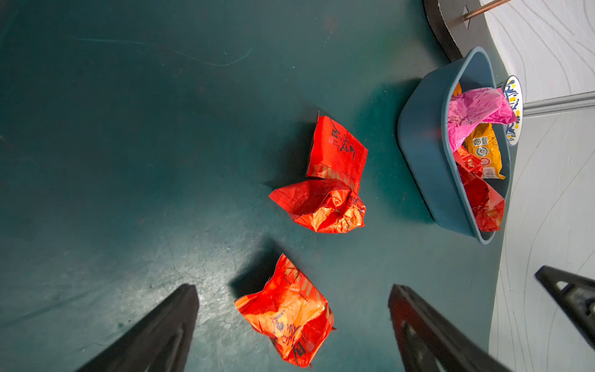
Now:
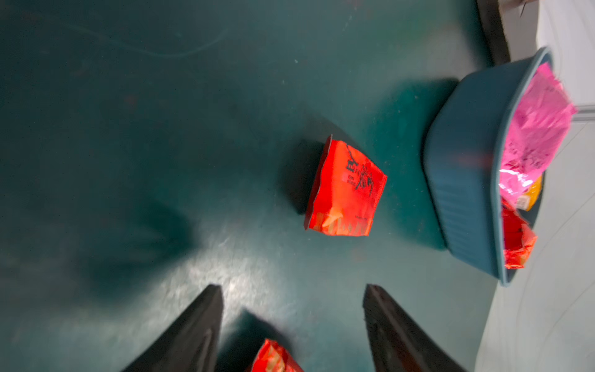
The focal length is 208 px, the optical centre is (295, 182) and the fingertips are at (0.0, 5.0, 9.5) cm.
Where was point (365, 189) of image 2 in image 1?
[348, 153]
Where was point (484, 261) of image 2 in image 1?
[460, 222]
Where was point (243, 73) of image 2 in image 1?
[261, 75]
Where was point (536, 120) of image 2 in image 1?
[477, 101]
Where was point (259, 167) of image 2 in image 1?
[272, 137]
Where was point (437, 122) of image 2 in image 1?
[404, 109]
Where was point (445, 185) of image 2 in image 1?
[416, 156]
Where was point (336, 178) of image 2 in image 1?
[324, 140]
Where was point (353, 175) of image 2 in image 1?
[337, 140]
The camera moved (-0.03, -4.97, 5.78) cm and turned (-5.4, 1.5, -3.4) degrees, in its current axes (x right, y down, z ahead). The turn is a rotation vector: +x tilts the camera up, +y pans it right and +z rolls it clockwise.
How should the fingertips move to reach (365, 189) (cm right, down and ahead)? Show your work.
In image 1: (348, 153)
Lens distortion: small
With the camera's turn undone = (348, 153) rotated by (5.4, -1.5, 3.4) degrees = (345, 136)
Disparity in y = 136 − 189 = -53 px
Pixels from centre = 136 − 182 = -46 px
Depth = (focal length × move down − pixels from centre × move ahead) ÷ disparity = (208 × (-4.97) − (-46) × 5.78) ÷ (-53) = (-1033.76 − (-265.88)) ÷ (-53) = -767.88 ÷ (-53) = 14.5 cm
Right of the camera = (x − centre x) × depth ÷ focal length = (365 − 295) × 14.5 ÷ 208 = 4.9 cm
Down from the camera = (y − centre y) × depth ÷ focal length = (189 − 182) × 14.5 ÷ 208 = 0.5 cm
From the fingertips = (right, down, depth) − fingertips = (4.9, 0.5, 14.5) − (0.0, 5.0, 9.5) = (4.9, -4.5, 5.0) cm
Would closing now pinch that exact spot? no
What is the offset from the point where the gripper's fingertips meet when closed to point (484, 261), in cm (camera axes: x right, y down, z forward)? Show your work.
In image 1: (460, 222)
Lens distortion: small
With the camera's turn undone = (460, 222) rotated by (5.4, -1.5, 3.4) degrees = (447, 211)
Disparity in y = 211 − 261 = -50 px
Pixels from centre = 211 − 182 = 29 px
Depth = (focal length × move down − pixels from centre × move ahead) ÷ disparity = (208 × (-4.97) − 29 × 5.78) ÷ (-50) = (-1033.76 − 167.62) ÷ (-50) = -1201.38 ÷ (-50) = 24.0 cm
Right of the camera ≈ 21.9 cm
Down from the camera ≈ 8.6 cm
From the fingertips = (right, down, depth) − fingertips = (21.9, 8.6, 24.0) − (0.0, 5.0, 9.5) = (21.9, 3.6, 14.5) cm
Would closing now pinch that exact spot? no
